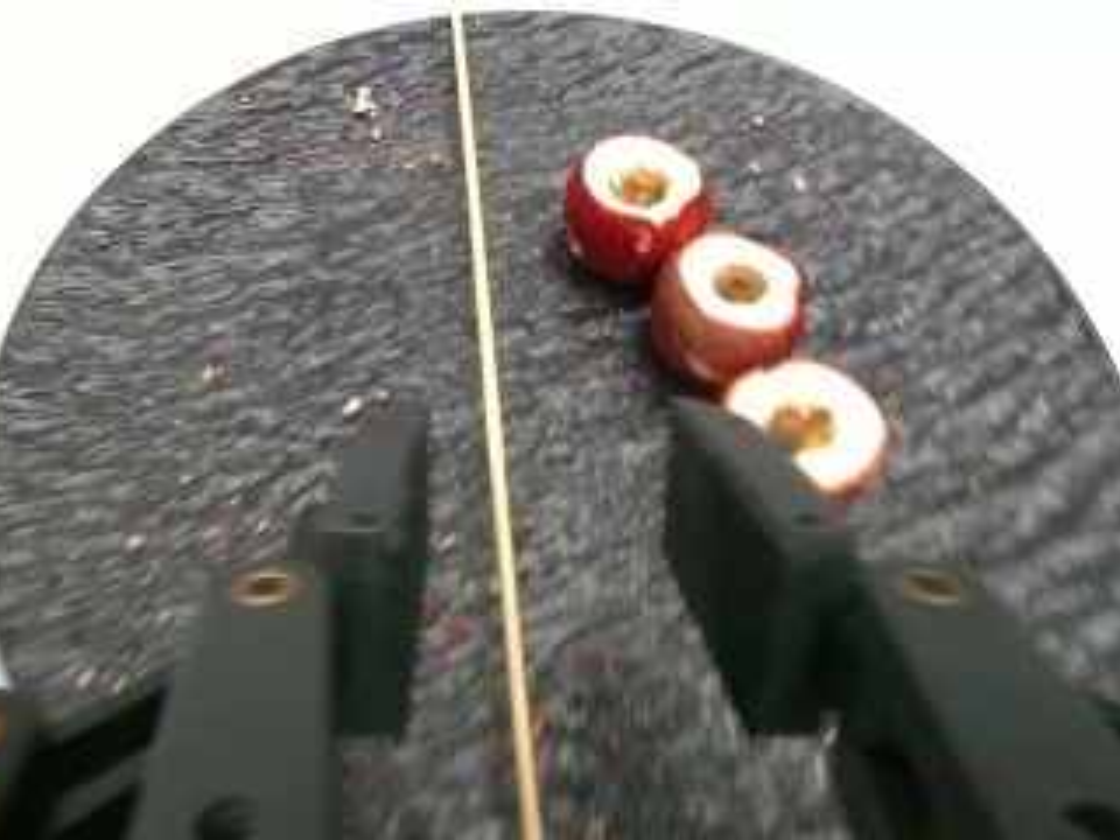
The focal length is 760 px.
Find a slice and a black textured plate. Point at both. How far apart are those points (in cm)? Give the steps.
Slice: pixel (806, 404), depth ≈ 13.5 cm
Black textured plate: pixel (250, 295), depth ≈ 15.7 cm
Difference in the image plane ≈ 10.8 cm
Depth difference = 15.7 - 13.5 = 2.2 cm
Total distance = √(difference in the image plane² + depth difference²) = √(10.8² + 2.2²) = 11.0 cm
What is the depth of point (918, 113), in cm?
21.4
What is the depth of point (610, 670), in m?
0.126
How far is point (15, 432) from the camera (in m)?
0.130
